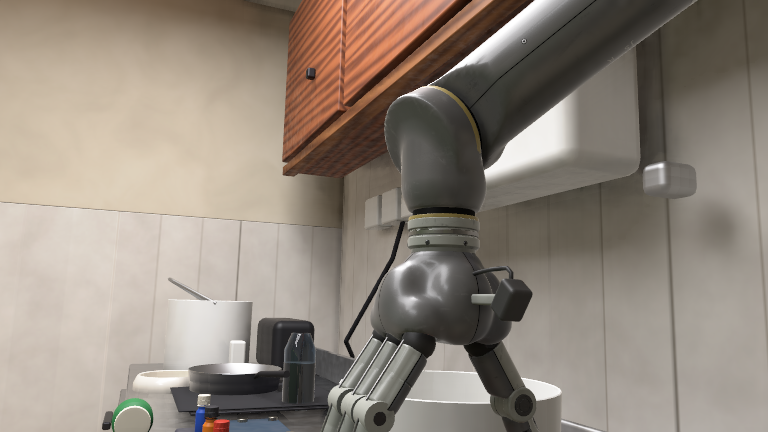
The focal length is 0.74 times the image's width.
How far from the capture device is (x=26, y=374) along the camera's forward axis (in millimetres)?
2884

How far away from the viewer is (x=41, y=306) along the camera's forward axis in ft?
9.667

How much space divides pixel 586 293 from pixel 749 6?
0.799 metres

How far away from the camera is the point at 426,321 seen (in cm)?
41.6

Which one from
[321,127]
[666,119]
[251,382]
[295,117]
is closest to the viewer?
[666,119]

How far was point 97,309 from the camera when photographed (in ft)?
9.989

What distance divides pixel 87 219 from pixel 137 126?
58.3 centimetres

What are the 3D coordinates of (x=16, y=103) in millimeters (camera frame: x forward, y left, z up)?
(3018, 1932, 591)

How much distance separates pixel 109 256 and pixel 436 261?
3.063 m

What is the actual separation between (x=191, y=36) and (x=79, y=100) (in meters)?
0.735

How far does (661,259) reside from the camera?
1391 mm

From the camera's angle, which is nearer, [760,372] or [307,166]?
[760,372]

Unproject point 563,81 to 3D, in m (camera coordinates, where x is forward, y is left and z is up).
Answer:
(0.424, -0.133, 0.099)

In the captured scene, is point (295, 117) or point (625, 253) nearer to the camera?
point (625, 253)

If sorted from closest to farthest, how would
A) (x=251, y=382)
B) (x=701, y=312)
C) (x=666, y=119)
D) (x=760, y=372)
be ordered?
(x=760, y=372) → (x=701, y=312) → (x=666, y=119) → (x=251, y=382)

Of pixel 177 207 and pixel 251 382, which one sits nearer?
pixel 251 382

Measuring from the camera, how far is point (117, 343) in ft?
10.044

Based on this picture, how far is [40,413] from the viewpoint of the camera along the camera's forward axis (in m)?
2.887

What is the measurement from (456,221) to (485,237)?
5.545 feet

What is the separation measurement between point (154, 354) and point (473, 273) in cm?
307.8

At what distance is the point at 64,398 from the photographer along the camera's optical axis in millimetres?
2935

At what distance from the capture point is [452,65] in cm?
171.5

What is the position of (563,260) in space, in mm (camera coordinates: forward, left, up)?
(1713, -536, -133)
